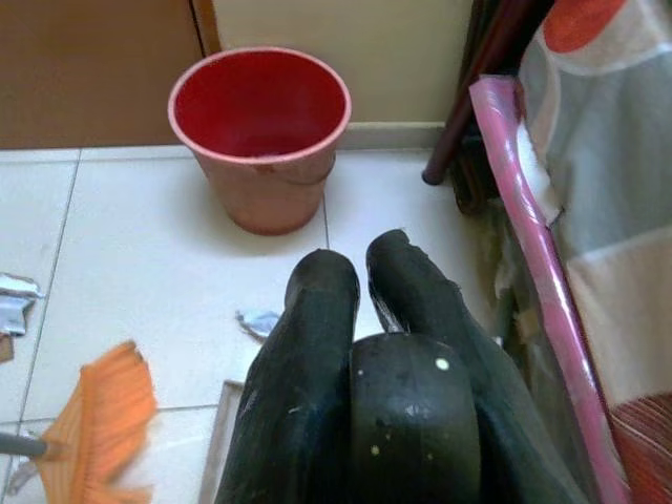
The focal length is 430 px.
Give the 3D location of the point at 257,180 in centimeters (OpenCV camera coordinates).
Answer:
(-13.2, -10.7, 69.4)

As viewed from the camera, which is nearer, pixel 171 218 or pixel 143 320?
pixel 143 320

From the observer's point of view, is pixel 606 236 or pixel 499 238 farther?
pixel 499 238

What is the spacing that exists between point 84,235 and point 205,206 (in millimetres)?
251

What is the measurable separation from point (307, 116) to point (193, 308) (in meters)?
0.43

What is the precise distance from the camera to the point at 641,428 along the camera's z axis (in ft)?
1.32

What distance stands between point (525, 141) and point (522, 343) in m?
0.33

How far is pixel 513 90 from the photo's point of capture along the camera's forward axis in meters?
0.64

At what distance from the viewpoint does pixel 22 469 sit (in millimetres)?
679

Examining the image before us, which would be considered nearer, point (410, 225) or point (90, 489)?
point (90, 489)

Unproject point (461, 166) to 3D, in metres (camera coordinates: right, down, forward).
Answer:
(0.253, -0.163, 0.870)

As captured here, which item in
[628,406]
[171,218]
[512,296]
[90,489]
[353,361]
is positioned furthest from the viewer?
[171,218]

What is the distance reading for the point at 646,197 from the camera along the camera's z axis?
40.8 cm

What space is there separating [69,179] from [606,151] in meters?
0.99

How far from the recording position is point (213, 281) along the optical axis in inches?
32.87

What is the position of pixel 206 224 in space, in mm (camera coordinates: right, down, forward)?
(-277, -45, 888)

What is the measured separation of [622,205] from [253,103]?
638 mm

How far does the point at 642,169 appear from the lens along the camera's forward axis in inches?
16.25

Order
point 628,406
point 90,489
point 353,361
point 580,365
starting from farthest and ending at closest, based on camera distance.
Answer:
point 90,489 → point 580,365 → point 628,406 → point 353,361

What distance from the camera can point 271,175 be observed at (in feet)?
2.24

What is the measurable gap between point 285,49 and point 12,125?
609 millimetres

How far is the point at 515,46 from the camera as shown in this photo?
0.62 m

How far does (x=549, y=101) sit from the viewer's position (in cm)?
53.9
